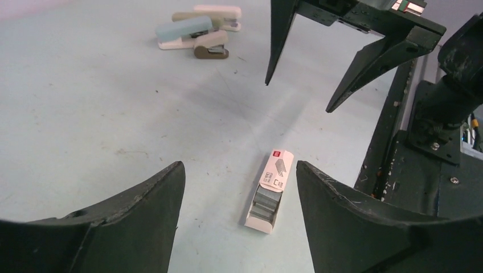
<question>Is the small white box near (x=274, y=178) within 5 centimetres of the gripper's line of approach?
A: No B: Yes</question>
<answer>A</answer>
<question>After a 4.4 centimetres push forward along its pointing axis, is the end effector still shy of the small white box?
A: Yes B: No</question>
<answer>A</answer>
